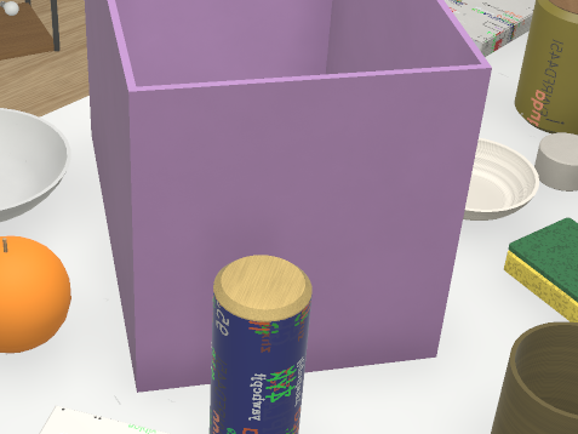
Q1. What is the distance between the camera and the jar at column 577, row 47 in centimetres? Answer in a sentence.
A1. The camera depth at the jar at column 577, row 47 is 95.3 cm.

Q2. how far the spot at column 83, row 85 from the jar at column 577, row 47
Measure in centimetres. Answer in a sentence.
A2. The estimated distance from the jar at column 577, row 47 to the spot at column 83, row 85 is 161.7 cm.

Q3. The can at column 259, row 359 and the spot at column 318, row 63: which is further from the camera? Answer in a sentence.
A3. Between the spot at column 318, row 63 and the can at column 259, row 359, the one that lies farther from the camera is the spot at column 318, row 63.

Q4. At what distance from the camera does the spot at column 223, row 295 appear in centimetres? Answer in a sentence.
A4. The distance between the lens and the spot at column 223, row 295 is 61.3 cm.

